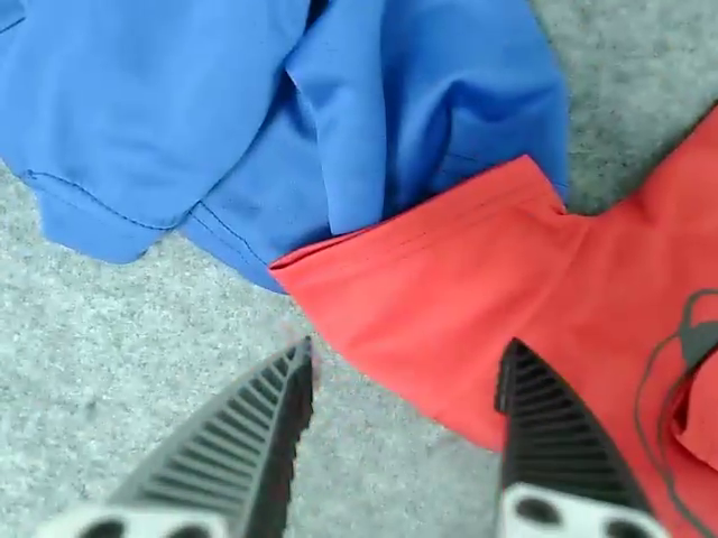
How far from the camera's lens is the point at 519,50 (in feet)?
0.585

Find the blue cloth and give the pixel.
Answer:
(282, 101)

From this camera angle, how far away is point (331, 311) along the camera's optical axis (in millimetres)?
193

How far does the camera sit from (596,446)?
0.090 metres

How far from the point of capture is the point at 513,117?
19.1 cm

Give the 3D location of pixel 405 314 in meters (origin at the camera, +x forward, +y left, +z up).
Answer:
(0.192, -0.018, -0.017)

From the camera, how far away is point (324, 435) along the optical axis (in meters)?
0.244

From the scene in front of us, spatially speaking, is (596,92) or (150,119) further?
(596,92)

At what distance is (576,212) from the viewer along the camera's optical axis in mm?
221

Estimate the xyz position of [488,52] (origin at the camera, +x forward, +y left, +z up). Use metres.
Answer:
(0.175, -0.045, 0.075)

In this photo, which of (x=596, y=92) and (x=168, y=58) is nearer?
(x=168, y=58)

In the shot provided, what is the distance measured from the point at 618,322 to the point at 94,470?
0.255 metres

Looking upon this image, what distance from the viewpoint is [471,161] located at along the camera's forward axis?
199 millimetres

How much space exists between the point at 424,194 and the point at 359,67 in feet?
0.216

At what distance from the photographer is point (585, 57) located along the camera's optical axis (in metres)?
0.206

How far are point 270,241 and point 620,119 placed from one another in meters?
0.154

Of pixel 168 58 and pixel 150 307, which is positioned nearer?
pixel 168 58

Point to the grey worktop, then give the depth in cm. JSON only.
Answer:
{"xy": [102, 349], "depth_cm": 23.1}

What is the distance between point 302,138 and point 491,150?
7.3cm
